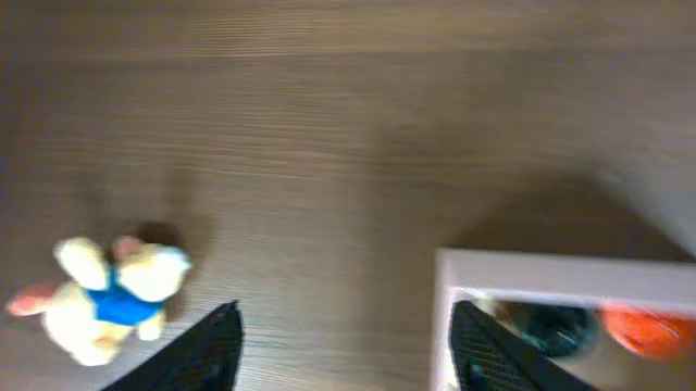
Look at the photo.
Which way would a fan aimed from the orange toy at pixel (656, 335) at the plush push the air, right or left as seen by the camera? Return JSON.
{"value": "left"}
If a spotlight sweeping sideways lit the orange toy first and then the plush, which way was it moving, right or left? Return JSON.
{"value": "left"}
